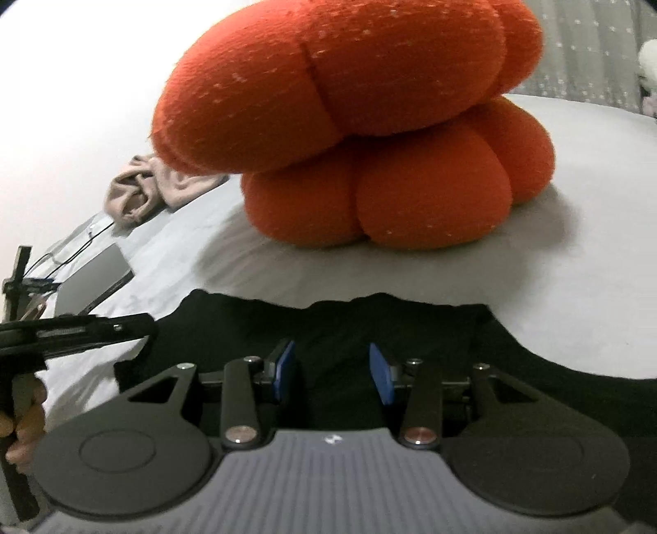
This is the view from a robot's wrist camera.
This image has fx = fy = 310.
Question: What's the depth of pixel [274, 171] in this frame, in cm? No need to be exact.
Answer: ~24 cm

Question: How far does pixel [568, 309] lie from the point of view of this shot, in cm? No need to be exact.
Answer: ~15 cm

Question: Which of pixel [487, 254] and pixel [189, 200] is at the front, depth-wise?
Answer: Pixel [487, 254]

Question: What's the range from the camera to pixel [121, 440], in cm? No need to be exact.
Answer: ~5 cm

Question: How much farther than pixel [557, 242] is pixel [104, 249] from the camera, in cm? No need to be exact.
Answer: ~32 cm

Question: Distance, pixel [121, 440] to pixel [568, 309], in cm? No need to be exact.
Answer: ~22 cm

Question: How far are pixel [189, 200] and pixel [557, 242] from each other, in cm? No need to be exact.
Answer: ~60 cm

